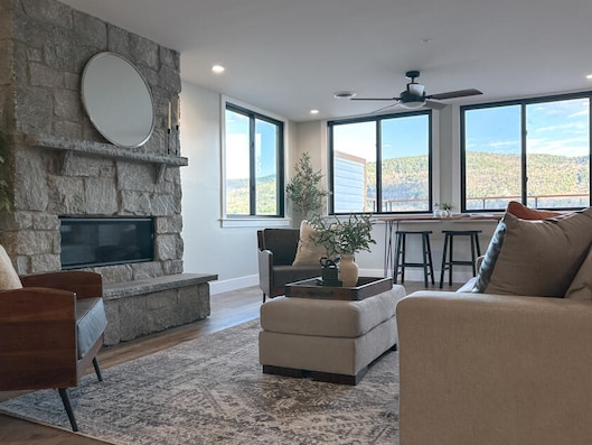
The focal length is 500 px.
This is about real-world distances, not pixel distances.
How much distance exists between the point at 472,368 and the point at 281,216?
635 centimetres

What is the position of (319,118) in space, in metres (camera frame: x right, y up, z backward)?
(0.37, 1.67, -8.18)

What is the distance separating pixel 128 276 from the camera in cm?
419

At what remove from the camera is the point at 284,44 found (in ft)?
15.5

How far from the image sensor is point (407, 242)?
7562 mm

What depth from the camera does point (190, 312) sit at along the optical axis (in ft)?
14.5

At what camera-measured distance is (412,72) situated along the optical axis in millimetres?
5650

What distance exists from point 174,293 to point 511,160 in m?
5.20

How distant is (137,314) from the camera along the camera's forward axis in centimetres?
384

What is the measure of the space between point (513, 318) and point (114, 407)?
1795 mm

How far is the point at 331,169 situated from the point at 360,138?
68 cm

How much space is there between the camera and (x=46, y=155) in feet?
11.7

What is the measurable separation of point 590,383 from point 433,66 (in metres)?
4.54

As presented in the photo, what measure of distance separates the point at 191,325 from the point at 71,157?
168 centimetres

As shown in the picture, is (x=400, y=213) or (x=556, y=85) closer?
(x=556, y=85)

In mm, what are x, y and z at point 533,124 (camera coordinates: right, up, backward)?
(3247, 1330, -7090)

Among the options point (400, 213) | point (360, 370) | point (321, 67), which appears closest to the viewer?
point (360, 370)

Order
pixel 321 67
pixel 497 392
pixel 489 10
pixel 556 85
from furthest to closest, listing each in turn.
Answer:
1. pixel 556 85
2. pixel 321 67
3. pixel 489 10
4. pixel 497 392

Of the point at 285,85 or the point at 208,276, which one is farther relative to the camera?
the point at 285,85

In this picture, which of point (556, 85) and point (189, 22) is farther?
point (556, 85)

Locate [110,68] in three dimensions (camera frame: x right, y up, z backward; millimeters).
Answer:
(-1521, 1253, -4100)

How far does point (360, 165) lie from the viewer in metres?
8.15

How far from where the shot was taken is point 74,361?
6.68 ft
